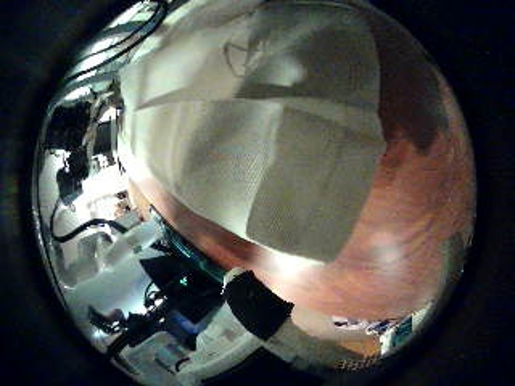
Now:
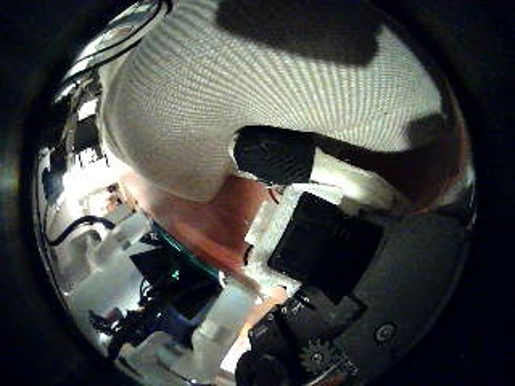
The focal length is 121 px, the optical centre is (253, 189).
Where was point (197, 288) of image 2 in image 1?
[203, 295]
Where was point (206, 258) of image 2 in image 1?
[217, 261]
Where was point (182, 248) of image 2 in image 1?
[192, 255]
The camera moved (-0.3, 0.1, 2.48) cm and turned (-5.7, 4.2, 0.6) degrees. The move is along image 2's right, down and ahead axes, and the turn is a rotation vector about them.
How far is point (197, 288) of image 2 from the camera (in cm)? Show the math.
Match in image 1: (203, 295)
Lens distortion: too large to triangulate
Depth by eye ≈ 33.9 cm
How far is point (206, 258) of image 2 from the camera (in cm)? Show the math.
Match in image 1: (217, 261)
Lens distortion: too large to triangulate
Depth by eye ≈ 14.9 cm
